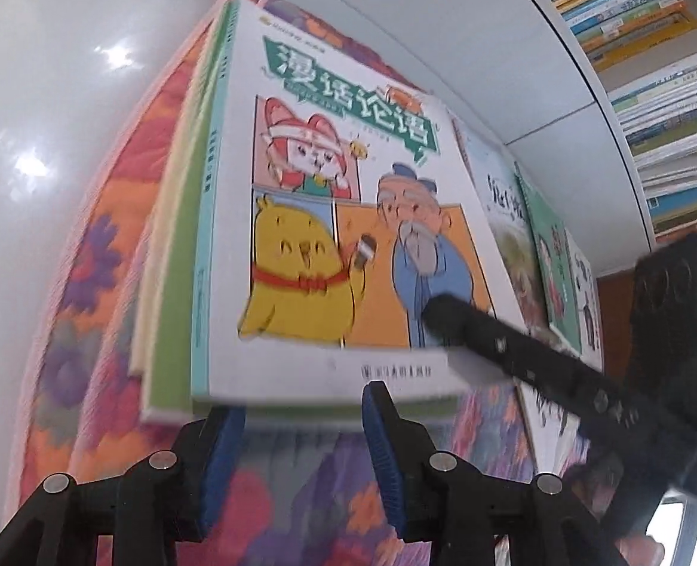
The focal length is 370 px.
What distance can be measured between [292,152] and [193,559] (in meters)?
0.180

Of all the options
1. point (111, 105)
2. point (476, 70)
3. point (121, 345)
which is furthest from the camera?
point (476, 70)

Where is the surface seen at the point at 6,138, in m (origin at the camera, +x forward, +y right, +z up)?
(0.099, -0.146, 0.068)

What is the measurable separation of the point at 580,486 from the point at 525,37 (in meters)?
0.454

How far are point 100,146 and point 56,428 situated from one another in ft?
0.400

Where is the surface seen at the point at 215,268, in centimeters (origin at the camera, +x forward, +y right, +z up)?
(11.9, -4.5, 0.5)

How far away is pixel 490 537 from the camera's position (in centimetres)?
5.4

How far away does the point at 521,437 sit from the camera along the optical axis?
0.292 m

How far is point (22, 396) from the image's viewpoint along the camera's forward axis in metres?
0.087

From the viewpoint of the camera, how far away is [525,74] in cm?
38.4

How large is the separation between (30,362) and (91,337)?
1.06 inches

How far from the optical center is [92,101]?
0.131m

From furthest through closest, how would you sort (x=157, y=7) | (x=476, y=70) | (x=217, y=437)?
(x=476, y=70) > (x=157, y=7) > (x=217, y=437)

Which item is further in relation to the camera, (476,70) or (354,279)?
(476,70)

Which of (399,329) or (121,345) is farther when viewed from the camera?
(399,329)

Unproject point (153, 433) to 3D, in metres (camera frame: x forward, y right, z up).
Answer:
(0.112, -0.070, -0.055)

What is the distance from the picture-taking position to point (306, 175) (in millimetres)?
157

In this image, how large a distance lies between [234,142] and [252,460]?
0.133 meters

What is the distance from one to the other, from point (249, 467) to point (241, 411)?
0.169 feet

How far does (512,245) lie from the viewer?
341mm

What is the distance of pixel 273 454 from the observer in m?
0.143

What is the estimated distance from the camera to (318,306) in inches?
5.41

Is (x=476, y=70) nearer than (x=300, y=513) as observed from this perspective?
No
